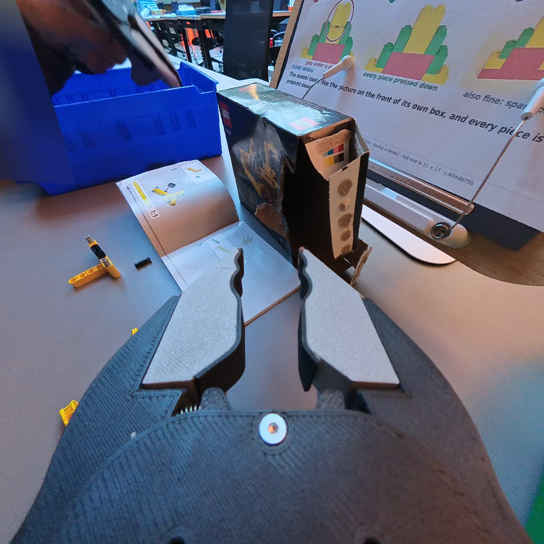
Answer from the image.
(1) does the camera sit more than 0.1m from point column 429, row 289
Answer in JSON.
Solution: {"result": true}
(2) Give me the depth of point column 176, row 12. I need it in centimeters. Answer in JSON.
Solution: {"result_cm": 356.0}
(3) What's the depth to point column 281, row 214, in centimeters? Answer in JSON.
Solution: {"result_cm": 20.4}
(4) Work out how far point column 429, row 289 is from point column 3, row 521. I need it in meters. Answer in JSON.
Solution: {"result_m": 0.327}
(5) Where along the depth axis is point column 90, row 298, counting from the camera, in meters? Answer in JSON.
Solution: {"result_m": 0.215}
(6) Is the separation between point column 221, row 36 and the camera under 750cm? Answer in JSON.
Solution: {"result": true}
